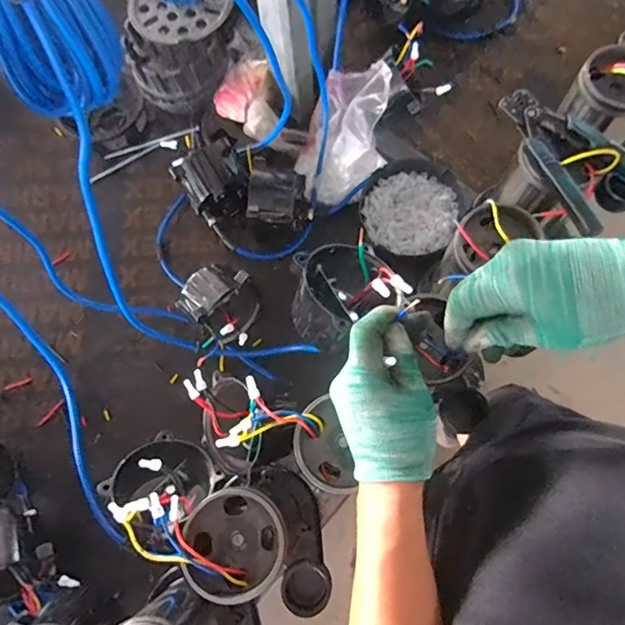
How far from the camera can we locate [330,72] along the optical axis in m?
0.636

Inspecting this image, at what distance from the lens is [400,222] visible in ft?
2.188

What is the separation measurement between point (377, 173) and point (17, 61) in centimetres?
45.3

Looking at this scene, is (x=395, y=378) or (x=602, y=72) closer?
(x=395, y=378)

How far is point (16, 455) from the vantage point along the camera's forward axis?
2.009 ft

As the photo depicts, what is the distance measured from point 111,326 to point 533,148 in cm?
57.0

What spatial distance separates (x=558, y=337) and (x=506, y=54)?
2.093ft

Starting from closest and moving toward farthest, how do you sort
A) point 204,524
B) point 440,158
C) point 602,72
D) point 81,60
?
point 81,60 → point 204,524 → point 602,72 → point 440,158

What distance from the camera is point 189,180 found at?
63.6 centimetres

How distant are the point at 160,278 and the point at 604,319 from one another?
0.560 metres

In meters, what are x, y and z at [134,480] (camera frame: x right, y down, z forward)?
(-0.175, 0.166, 0.470)

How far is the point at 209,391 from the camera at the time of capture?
1.621ft

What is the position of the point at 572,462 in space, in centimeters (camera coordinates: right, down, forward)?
(20.1, 11.5, 35.4)

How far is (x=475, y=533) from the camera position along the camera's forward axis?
0.371 metres

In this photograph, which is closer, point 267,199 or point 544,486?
point 544,486

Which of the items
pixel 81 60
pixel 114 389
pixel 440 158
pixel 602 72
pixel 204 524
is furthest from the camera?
pixel 440 158

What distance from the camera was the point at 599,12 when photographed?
2.596ft

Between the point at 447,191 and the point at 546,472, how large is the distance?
0.414 metres

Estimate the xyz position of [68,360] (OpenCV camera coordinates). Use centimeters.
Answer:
(-33.0, 6.6, 65.3)

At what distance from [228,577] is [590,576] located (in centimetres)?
28.6

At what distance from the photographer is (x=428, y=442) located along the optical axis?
356 millimetres

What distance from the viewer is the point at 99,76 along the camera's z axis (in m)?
0.346
